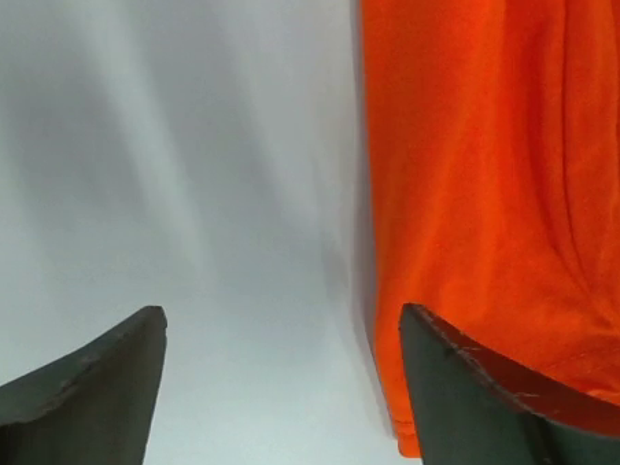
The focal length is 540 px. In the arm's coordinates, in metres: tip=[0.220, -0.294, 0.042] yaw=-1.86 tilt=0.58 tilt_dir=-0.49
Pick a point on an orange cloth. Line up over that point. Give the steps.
Orange cloth: pixel (543, 54)
Spot straight below the gripper: (264, 274)
Gap right in the picture ≈ 0.084 m
Gap up in the picture ≈ 0.070 m
Picture right, in the arm's axes = (cos(yaw), sin(yaw)) = (cos(-1.86), sin(-1.86)) = (-0.285, -0.958)
Picture up, in the arm's axes = (-sin(yaw), cos(yaw)) = (0.958, -0.285)
Move = gap right × picture right + gap up × picture up = 0.084 × (-0.285, -0.958) + 0.070 × (0.958, -0.285) = (0.043, -0.100) m
New position = tip + move = (0.220, -0.294) + (0.043, -0.100) = (0.263, -0.394) m
Distance to move = √(0.043² + (-0.100)²) = 0.109 m
Lined up before the move (within 0.02 m)? 0.109 ≥ 0.02, so no
